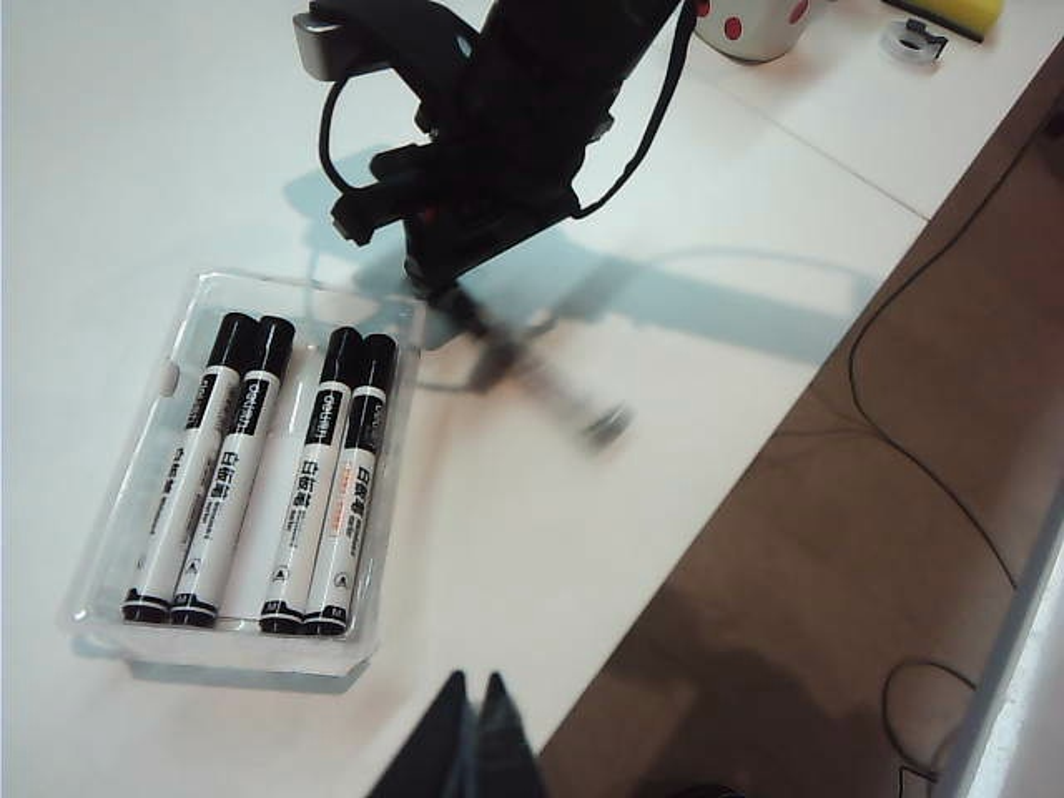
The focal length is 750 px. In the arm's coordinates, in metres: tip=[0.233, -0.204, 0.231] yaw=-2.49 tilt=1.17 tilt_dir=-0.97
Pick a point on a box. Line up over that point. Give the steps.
Box: at (117, 551)
Where the gripper would land: below the image
Gap right in the image ~ -0.127 m
Gap up in the image ~ 0.098 m
Image right, in the arm's axes = (cos(yaw), sin(yaw)) = (cos(-2.49), sin(-2.49)) = (-0.795, -0.606)
Image up, in the arm's axes = (-sin(yaw), cos(yaw)) = (0.606, -0.795)
Move = gap right * image right + gap up * image up = -0.127 * (-0.795, -0.606) + 0.098 * (0.606, -0.795) = (0.160, -0.001) m
Goal = tip + move = (0.233, -0.204) + (0.160, -0.001) = (0.393, -0.205) m
Length of the move = sqrt(0.160**2 + (-0.001)**2) = 0.160 m
Lined up to begin with (within 0.02 m)? 0.160 >= 0.02, so no
